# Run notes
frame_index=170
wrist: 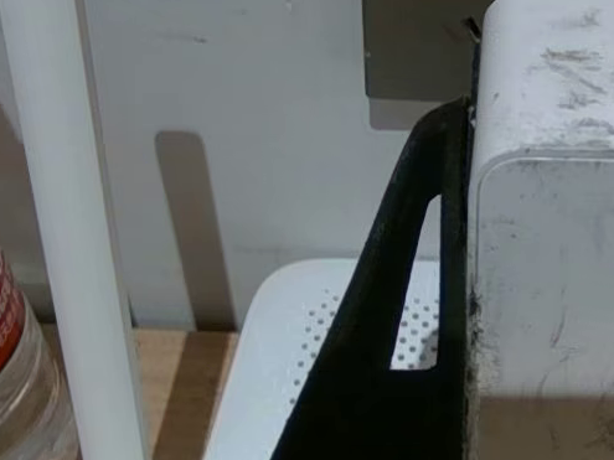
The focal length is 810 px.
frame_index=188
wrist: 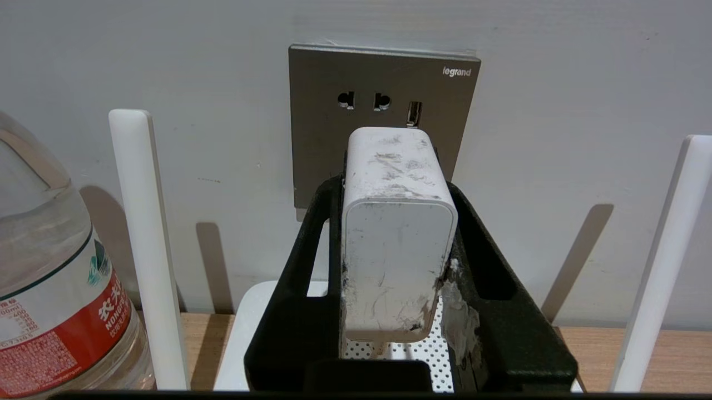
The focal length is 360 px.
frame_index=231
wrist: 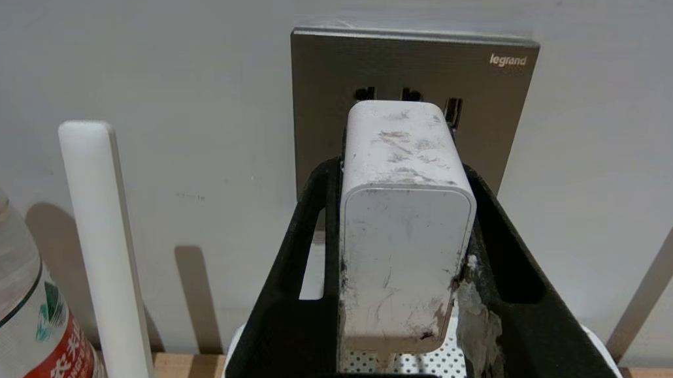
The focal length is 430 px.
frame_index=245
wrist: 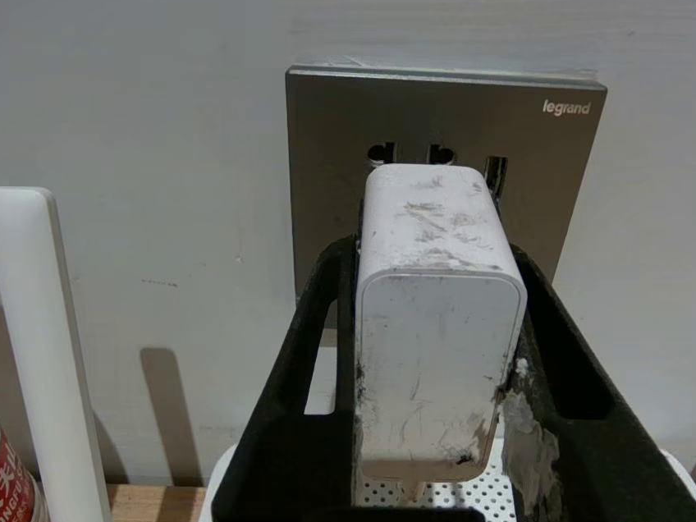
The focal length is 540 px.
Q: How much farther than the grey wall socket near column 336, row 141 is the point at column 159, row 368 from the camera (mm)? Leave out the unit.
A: 64
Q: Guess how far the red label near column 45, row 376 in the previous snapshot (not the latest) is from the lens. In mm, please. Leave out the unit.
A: 151
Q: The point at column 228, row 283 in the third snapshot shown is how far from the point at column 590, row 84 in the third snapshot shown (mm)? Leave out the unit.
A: 193
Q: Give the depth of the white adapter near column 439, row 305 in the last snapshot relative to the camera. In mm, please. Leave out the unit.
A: 95
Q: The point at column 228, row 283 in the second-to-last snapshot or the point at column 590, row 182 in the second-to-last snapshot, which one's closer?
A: point at column 590, row 182 in the second-to-last snapshot
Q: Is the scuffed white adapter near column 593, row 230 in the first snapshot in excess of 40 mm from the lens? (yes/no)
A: yes
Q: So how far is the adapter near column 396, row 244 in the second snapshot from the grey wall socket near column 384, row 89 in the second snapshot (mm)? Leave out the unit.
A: 95
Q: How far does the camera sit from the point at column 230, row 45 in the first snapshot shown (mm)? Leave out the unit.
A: 227
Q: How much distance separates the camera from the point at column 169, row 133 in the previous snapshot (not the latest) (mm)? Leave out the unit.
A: 181
